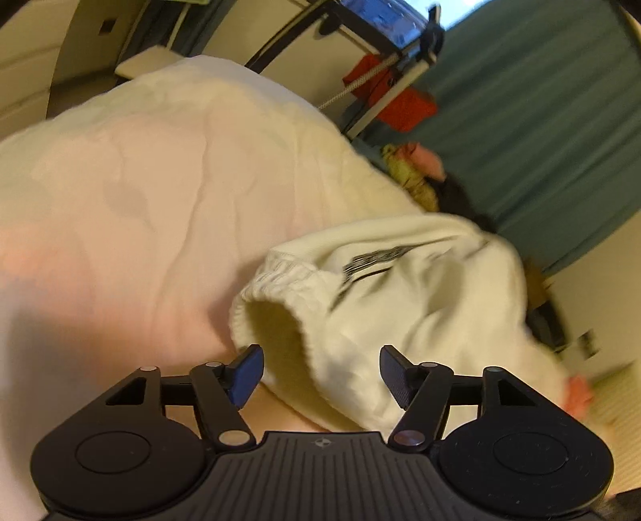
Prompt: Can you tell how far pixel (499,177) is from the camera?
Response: 1.43 meters.

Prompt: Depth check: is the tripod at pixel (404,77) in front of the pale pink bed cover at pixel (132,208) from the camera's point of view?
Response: No.

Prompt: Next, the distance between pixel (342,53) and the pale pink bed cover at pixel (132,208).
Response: 1.59 meters.

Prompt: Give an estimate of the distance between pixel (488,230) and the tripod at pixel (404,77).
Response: 0.90 meters.

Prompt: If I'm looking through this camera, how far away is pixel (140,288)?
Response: 0.16 meters.

